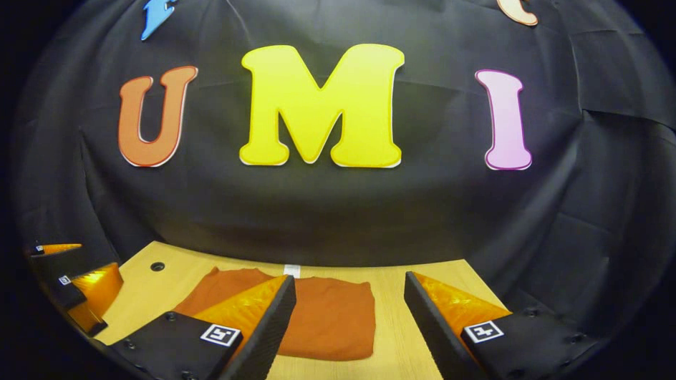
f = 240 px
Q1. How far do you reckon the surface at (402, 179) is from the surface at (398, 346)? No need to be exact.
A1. About 16 inches.

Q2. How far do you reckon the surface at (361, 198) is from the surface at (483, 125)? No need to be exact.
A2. About 14 inches.

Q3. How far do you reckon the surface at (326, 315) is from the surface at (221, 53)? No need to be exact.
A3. About 28 inches.

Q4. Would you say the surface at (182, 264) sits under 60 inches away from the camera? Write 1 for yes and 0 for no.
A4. 1

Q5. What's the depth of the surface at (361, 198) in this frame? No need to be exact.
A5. About 20 inches.

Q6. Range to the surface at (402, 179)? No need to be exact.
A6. About 19 inches.

